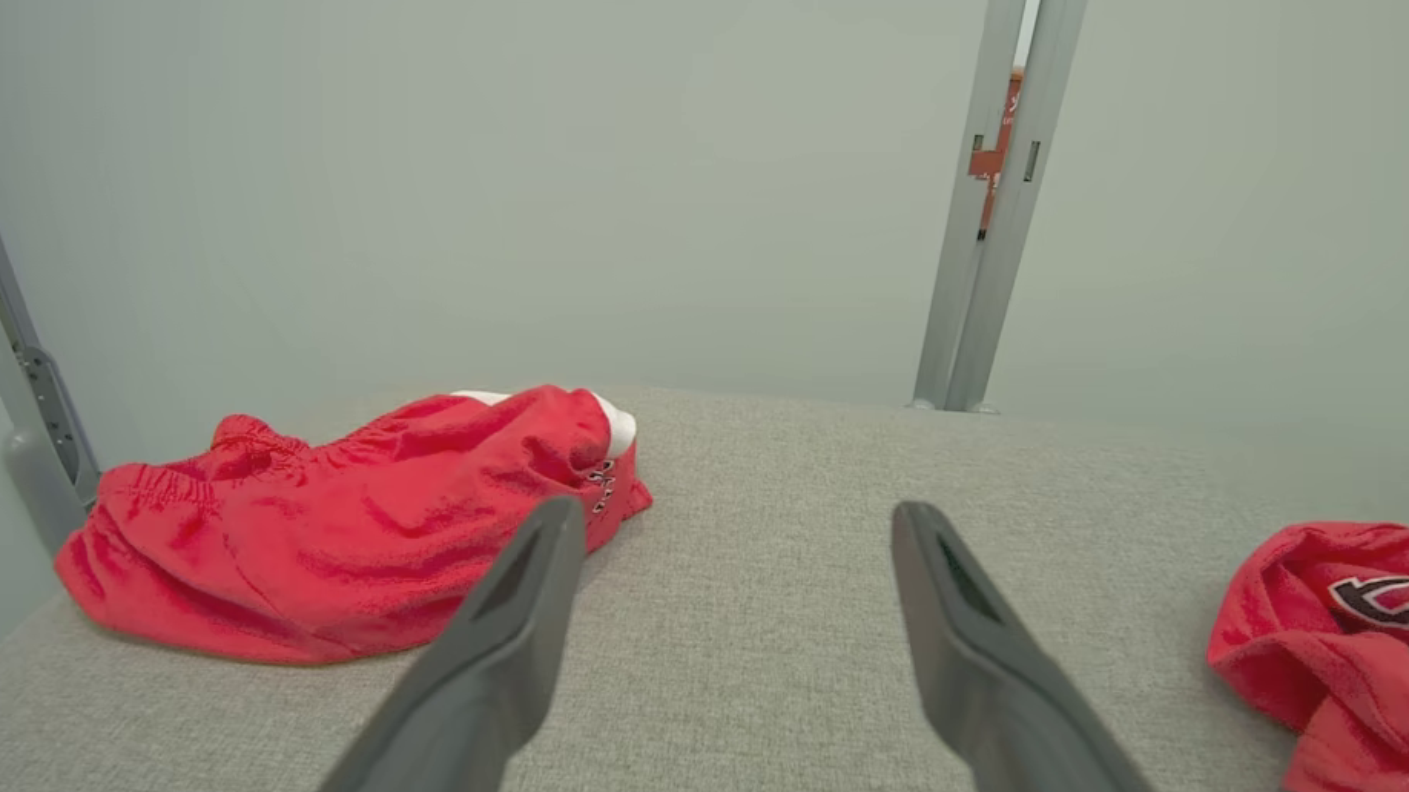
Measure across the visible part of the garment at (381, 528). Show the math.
Actual size: about 24.7 cm
Opposite edges: (58, 561), (650, 502)
Apparent size = sqrt((650 - 58)^2 + (561 - 502)^2) = 595 px
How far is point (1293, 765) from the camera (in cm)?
22.7
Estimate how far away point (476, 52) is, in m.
0.654
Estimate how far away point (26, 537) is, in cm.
62.7
